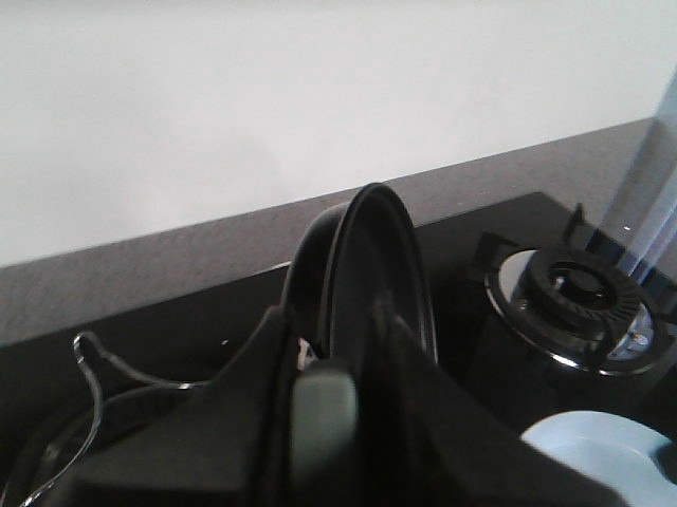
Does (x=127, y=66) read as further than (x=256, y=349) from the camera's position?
Yes

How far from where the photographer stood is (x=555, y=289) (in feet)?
1.720

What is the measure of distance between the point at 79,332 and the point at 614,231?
0.642 metres

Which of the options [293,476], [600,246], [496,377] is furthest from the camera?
[600,246]

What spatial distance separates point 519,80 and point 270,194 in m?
0.393

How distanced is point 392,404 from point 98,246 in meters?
0.511

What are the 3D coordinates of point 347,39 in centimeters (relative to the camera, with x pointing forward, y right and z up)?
(54.3, 0.9, 19.9)

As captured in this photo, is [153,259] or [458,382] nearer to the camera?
[458,382]

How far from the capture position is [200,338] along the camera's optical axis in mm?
457

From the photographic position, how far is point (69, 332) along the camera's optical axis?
44.2 centimetres

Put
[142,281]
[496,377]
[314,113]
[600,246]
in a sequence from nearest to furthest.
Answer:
[496,377] < [142,281] < [314,113] < [600,246]

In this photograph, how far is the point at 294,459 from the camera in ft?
0.290

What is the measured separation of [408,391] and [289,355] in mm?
29

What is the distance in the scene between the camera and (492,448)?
0.225ft

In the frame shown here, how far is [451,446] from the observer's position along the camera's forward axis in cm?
6.8

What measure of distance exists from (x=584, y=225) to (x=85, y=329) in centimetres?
59.8

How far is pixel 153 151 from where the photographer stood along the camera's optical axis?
50.4 cm

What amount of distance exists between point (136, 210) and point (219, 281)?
0.114 meters

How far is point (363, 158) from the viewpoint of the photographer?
26.02 inches

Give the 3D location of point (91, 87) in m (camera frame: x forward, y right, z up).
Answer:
(0.439, -0.208, 0.120)

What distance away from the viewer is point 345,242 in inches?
6.11

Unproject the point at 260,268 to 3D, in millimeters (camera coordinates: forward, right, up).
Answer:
(541, -82, -40)

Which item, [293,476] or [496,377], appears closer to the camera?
[293,476]
